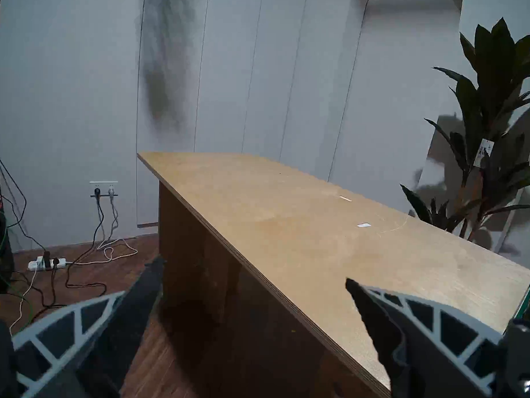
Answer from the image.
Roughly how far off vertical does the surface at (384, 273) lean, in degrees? 90 deg
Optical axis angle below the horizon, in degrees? 18 deg
